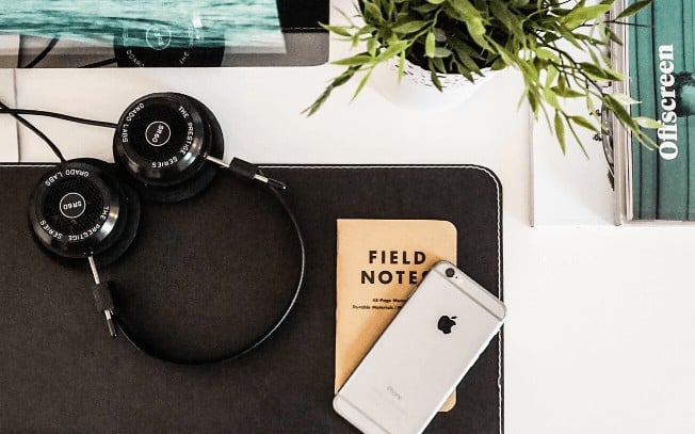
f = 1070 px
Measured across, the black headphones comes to 143 mm.
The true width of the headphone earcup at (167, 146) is 74 mm.
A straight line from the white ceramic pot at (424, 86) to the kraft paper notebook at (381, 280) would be 142 mm long.
